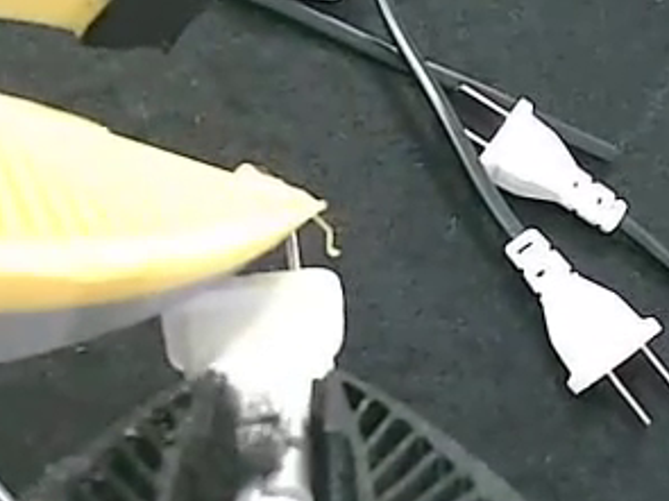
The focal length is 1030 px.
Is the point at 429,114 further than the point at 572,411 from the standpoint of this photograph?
Yes

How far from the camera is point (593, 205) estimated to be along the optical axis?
25.5 cm

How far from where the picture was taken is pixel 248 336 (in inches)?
4.80

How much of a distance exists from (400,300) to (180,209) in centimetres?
13.2

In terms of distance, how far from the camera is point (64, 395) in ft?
0.68

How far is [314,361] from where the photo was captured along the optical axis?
0.406ft

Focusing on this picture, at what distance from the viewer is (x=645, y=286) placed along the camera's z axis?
0.842 feet

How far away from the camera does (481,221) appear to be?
0.25 meters

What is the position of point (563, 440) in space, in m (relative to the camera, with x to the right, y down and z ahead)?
(0.052, 0.043, 0.231)

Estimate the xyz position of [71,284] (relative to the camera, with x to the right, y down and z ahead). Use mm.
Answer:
(-24, 3, 95)

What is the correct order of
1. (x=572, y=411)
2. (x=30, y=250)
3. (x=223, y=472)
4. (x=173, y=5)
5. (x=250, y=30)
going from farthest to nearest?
(x=250, y=30)
(x=572, y=411)
(x=173, y=5)
(x=223, y=472)
(x=30, y=250)

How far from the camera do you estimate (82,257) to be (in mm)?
96

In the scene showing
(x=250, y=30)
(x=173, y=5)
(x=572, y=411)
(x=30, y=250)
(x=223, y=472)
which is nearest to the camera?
(x=30, y=250)

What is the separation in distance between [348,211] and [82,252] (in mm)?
152

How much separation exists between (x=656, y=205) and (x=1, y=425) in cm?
17.1

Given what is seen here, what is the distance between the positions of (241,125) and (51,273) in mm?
160

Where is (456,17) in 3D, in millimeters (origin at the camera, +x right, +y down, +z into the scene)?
(34, -65, 284)

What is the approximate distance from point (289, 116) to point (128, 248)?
15.7cm

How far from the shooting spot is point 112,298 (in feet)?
0.33

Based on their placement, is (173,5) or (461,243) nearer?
(173,5)

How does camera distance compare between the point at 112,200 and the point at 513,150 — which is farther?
the point at 513,150

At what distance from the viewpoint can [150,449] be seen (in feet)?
0.35

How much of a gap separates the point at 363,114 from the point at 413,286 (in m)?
0.05
